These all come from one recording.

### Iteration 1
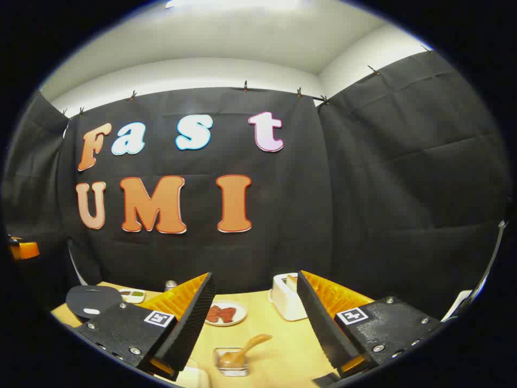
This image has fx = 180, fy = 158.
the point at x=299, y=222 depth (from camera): 90 centimeters
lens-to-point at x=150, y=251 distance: 70 centimeters
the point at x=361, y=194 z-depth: 75 centimeters

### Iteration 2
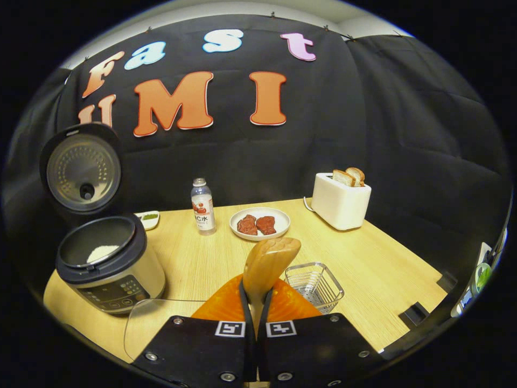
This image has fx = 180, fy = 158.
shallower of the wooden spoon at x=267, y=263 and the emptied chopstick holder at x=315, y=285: The wooden spoon
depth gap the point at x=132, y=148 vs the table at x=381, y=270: 30 centimeters
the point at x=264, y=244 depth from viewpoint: 10 centimeters
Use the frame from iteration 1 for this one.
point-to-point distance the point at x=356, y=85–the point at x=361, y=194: 75 centimeters
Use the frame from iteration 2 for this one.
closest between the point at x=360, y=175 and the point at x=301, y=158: The point at x=360, y=175
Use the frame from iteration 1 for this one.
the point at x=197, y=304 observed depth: 9 centimeters
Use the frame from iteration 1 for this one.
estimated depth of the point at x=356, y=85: 70 centimeters
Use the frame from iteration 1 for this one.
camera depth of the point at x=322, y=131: 105 centimeters
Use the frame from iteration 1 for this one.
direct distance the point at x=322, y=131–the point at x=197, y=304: 121 centimeters
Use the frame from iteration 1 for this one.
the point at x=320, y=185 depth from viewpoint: 95 centimeters
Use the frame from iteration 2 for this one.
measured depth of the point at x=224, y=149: 71 centimeters
